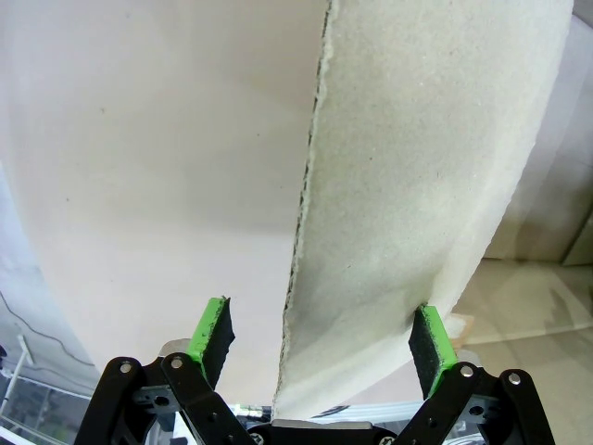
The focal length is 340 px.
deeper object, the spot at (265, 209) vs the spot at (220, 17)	spot at (265, 209)
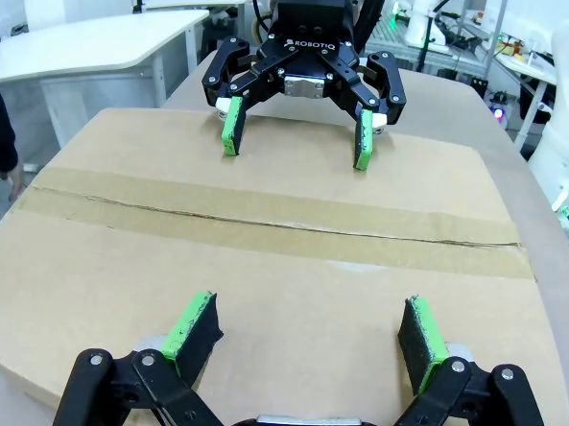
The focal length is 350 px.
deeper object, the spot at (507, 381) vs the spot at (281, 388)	spot at (281, 388)
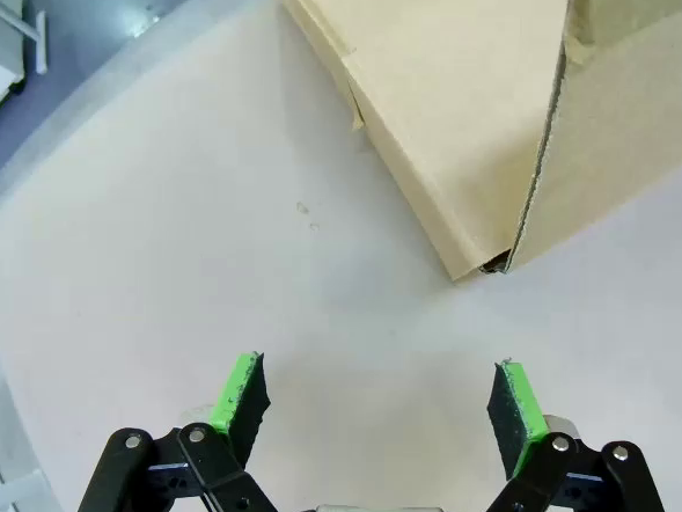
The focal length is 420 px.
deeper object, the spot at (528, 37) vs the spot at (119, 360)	spot at (119, 360)
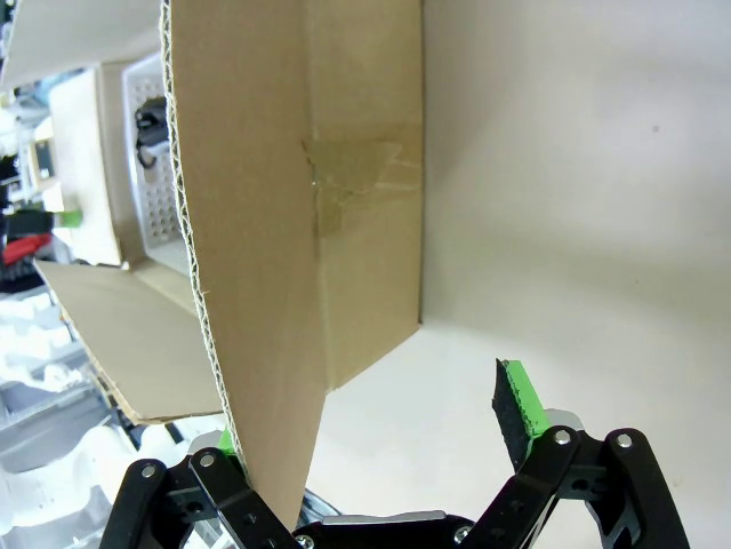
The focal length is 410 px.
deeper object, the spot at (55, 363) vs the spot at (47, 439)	spot at (47, 439)
